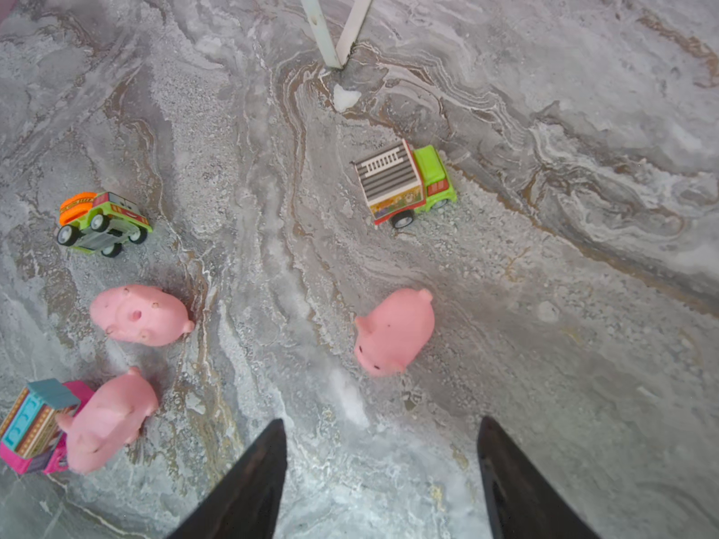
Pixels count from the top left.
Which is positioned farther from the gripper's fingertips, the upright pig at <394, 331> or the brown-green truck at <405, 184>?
The brown-green truck

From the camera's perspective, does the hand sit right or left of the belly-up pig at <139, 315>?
Right

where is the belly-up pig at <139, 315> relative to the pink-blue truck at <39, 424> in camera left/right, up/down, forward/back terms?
Right 4.4 cm, up 5.3 cm and forward 1.3 cm

